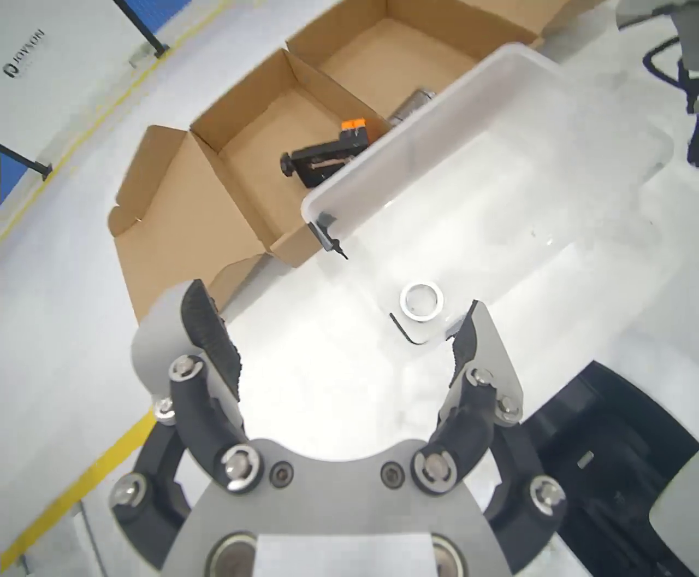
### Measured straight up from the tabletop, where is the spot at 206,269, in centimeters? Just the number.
3.7

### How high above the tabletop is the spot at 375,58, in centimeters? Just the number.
0.0

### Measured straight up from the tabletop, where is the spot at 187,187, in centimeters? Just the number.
4.7

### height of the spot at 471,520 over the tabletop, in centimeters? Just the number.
25.5

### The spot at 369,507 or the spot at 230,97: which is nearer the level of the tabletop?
spot at 230,97

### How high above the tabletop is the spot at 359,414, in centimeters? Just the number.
0.0

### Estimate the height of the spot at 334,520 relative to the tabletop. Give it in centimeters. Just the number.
26.5

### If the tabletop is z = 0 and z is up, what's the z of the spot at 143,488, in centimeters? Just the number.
26.3

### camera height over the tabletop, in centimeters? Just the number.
32.2

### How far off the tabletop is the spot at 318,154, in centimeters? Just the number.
6.1

